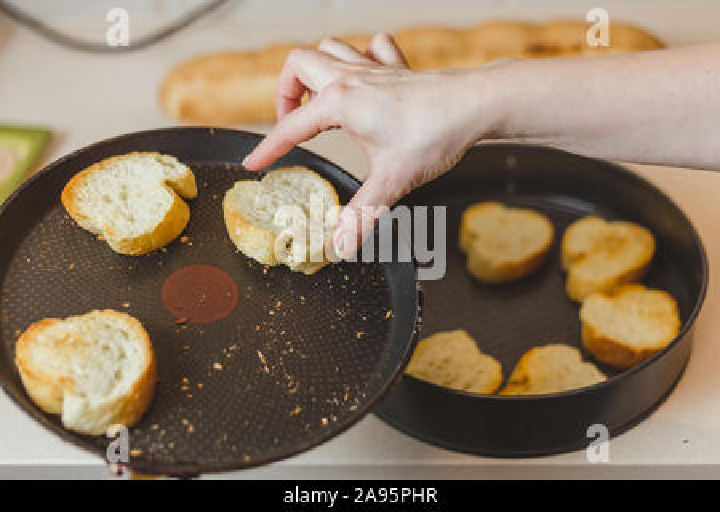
Input: Looking at this photo, what's the depth of the baguette loaf at pixel (424, 48) in mm? Just the number.
Output: 1131
Input: Could you tell me how far apart the baguette loaf at pixel (424, 48) and the surface at (104, 197) really are in mm? Just the number.
Output: 412
Input: Estimate the distance from the camera to the bread slice at pixel (88, 370). (Unit: mm) Just the number.
Output: 750
Input: Give me the depth of the surface at (519, 125). (Unit: mm) Just the number.
Output: 795
Input: Determine whether the surface at (104, 197) is located at a distance greater than 2000 mm from the camera. True or false?
Output: false
